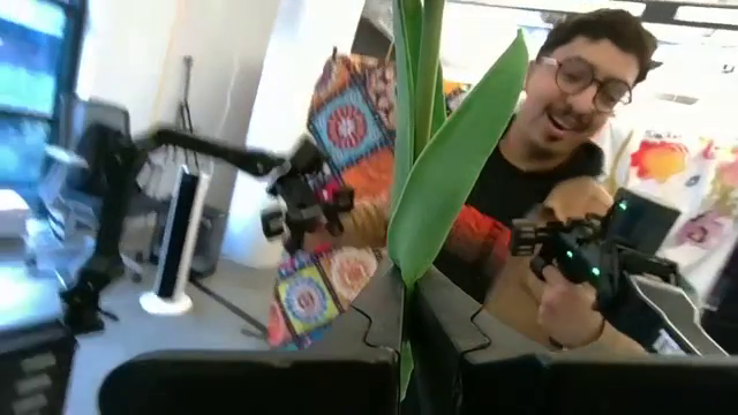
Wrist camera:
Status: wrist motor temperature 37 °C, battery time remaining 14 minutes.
> Depth of pixel (246, 198) from the viewer? Give it in meters.
3.45
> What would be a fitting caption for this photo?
A smiling man in round glasses looks on as a gripper holds a green leafy stem.
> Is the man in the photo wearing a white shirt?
No, his shirt is black.
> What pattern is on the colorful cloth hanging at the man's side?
It has a patchwork of squares with round, flower-like medallions.
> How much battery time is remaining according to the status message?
The battery has 14 minutes remaining.
